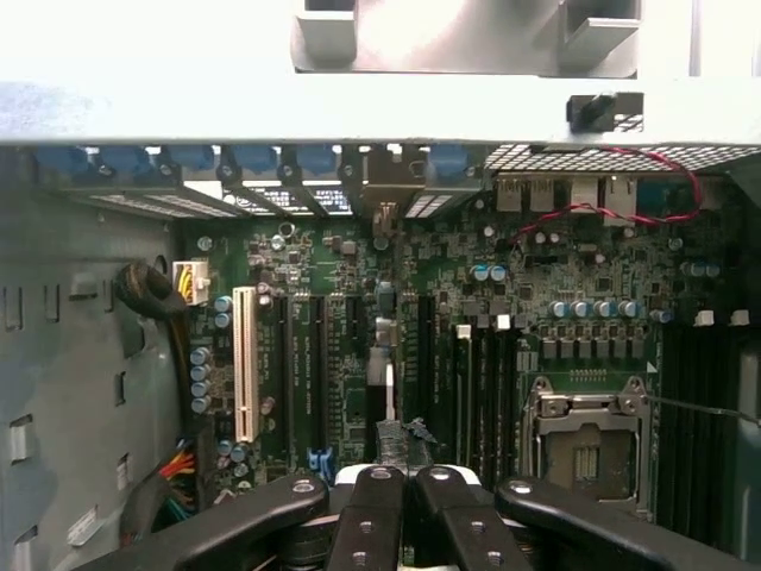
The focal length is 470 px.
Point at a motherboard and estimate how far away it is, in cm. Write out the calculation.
Location: (490, 333)
Edges: (191, 342), (662, 348)
Size in the image = √((662 - 191)² + (348 - 342)²) = 471 px
True size ≈ 27.4 cm
Depth = focal length × true size / size in the image = 470 × 27.4 / 471 = 27.3 cm
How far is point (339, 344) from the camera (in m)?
0.270
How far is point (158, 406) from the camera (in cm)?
24.5
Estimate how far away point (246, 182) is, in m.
0.160
